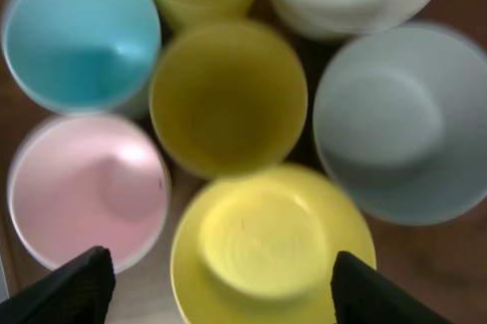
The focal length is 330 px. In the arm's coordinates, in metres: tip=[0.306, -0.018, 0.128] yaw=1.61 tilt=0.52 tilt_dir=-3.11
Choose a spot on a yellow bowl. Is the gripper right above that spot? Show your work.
Yellow bowl: pixel (244, 252)
Going straight down, the gripper lands at: (218, 224)
Error right in the image ≈ 0.019 m
Error up in the image ≈ -0.020 m
Image right, in the arm's axes = (cos(yaw), sin(yaw)) = (cos(1.61), sin(1.61)) = (-0.039, 0.999)
Image up, in the arm's axes = (-sin(yaw), cos(yaw)) = (-0.999, -0.039)
Move = error right × image right + error up × image up = 0.019 × (-0.039, 0.999) + (-0.020) × (-0.999, -0.039) = (0.019, 0.020) m
Goal = tip + move = (0.306, -0.018) + (0.019, 0.020) = (0.325, 0.002) m
Length of the move = √(0.019² + 0.020²) = 0.028 m
Lined up (within 0.02 m)? 0.028 ≥ 0.02, so no
